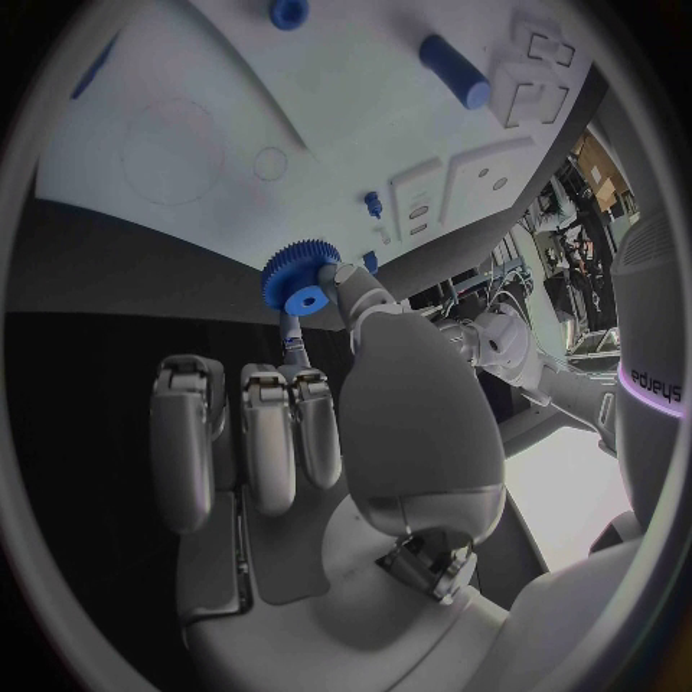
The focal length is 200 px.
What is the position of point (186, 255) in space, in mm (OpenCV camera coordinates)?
(-142, -66, 139)

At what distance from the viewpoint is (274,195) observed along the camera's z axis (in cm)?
12.6

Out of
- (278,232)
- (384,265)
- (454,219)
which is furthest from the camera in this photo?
(384,265)

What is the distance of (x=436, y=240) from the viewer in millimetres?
304

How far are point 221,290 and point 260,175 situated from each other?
14.8 centimetres

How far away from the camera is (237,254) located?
0.539 feet

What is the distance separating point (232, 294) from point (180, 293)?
0.070 metres

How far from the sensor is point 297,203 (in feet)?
0.468

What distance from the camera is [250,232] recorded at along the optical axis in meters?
0.149

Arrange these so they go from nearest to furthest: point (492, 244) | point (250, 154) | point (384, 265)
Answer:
point (250, 154) < point (384, 265) < point (492, 244)

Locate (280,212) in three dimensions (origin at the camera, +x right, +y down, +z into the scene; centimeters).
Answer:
(-5.0, -8.9, 14.3)

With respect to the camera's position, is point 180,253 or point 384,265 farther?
point 384,265

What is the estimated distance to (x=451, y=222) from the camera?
242 mm

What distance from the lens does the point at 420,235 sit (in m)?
0.257

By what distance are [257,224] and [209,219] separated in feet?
0.133

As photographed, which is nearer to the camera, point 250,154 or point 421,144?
point 250,154

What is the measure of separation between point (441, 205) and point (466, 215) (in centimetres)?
7.0

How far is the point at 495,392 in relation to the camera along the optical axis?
7.187 ft

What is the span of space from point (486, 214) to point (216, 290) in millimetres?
411

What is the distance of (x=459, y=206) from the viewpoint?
0.668 feet

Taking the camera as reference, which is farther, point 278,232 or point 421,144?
point 278,232

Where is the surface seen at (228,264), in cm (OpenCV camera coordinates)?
(-11.9, -6.9, 18.0)

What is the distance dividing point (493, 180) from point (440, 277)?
415 mm
